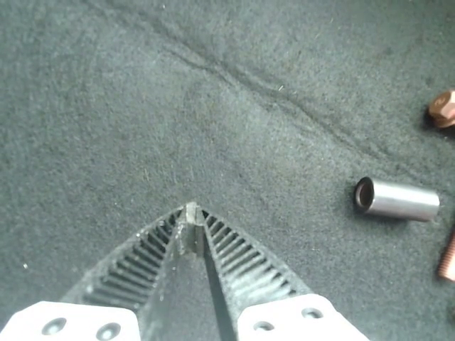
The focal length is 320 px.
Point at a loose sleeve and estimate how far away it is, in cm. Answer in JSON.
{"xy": [397, 199], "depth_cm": 14.8}
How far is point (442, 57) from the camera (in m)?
0.181
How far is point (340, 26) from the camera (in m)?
0.175
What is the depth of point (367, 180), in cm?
15.3
